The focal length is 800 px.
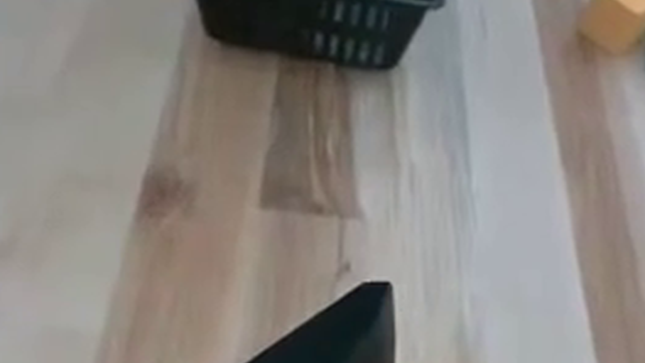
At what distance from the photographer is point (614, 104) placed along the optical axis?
38.7 cm

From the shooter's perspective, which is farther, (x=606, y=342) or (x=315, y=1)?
(x=315, y=1)

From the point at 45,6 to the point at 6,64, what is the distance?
4.0cm

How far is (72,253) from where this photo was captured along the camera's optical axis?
29.9 centimetres

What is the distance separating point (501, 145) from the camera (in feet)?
1.17

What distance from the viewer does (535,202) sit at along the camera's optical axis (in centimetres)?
33.7

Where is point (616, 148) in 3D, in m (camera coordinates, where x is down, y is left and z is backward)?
(-0.016, -0.143, -0.367)

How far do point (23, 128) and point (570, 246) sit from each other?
0.22 meters

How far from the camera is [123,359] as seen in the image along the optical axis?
0.27 meters

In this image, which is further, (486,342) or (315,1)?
(315,1)

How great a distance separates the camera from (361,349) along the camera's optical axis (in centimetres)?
8.7

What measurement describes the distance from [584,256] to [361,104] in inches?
4.78

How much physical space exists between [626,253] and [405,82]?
0.430 ft

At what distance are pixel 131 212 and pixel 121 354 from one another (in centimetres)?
5.9

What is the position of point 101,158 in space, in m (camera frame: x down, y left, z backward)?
(-0.009, 0.082, -0.328)

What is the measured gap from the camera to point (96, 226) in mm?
308

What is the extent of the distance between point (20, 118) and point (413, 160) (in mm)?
156

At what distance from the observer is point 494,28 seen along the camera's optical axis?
1.358ft

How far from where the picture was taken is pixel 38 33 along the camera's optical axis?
369mm

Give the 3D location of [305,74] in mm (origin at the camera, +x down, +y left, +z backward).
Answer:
(-49, 6, -373)
